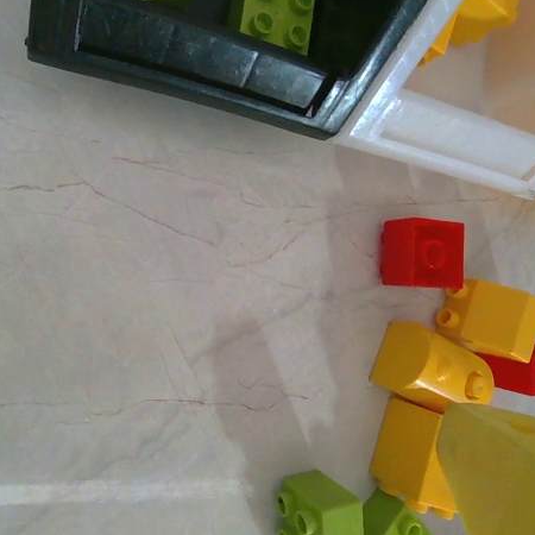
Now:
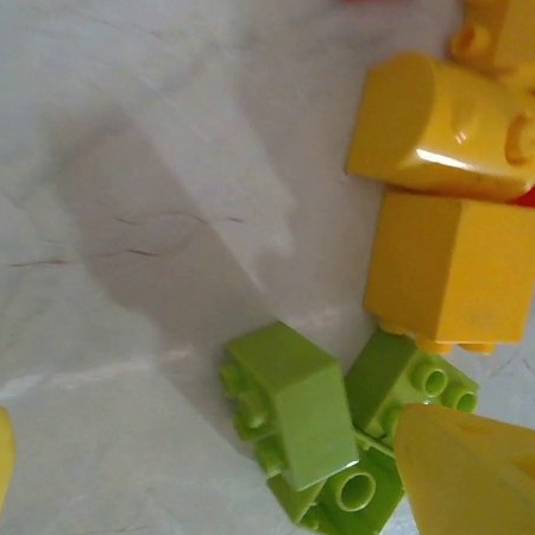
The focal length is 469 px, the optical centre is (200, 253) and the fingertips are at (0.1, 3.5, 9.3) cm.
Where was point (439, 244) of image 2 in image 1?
[424, 438]
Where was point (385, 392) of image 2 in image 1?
[381, 534]
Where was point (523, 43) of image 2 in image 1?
[477, 328]
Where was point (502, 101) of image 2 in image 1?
[464, 362]
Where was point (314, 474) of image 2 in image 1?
out of view
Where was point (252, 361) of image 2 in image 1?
[304, 490]
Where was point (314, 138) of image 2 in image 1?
[354, 356]
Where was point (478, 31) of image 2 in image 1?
[452, 314]
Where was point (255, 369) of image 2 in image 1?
[307, 496]
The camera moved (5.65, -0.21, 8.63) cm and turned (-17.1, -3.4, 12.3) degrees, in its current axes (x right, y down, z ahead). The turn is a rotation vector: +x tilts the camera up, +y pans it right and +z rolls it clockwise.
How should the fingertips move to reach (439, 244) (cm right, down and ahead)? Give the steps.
Same point in image 1: (424, 438)
Lens distortion: small, but the point shifts too little to triangulate reliably
Estimated depth ~ 12.4 cm
Right of the camera = (x - centre x) * depth / focal length = (439 - 200) * 12.4 / 469 = 6.3 cm
Down from the camera = (y - centre y) * depth / focal length = (244 - 253) * 12.4 / 469 = -0.2 cm
From the fingertips = (right, down, depth) - fingertips = (6.3, -0.2, 12.4) - (0.1, 3.5, 9.3) = (6.2, -3.7, 3.1) cm
Between the fingers? no
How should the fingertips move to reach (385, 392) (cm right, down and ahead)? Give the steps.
Same point in image 1: (381, 534)
Lens distortion: small
With the camera's turn undone = (381, 534) rotated by (17.1, 3.4, -12.3) degrees = (430, 332)
Shift in y = 332 - 392 = -60 px
Pixels from centre = 332 - 253 = 79 px
Depth = (focal length * move down - pixels from centre * move ahead) / shift = (469 * (-0.21) - 79 * 8.63) / (-60) = (-98.49 - 681.77) / (-60) = -780.26 / (-60) = 13.0 cm
Right of the camera = (x - centre x) * depth / focal length = (385 - 200) * 13.0 / 469 = 5.1 cm
Down from the camera = (y - centre y) * depth / focal length = (392 - 253) * 13.0 / 469 = 3.9 cm
From the fingertips = (right, down, depth) - fingertips = (5.1, 3.9, 13.0) - (0.1, 3.5, 9.3) = (5.0, 0.4, 3.7) cm
Between the fingers? no
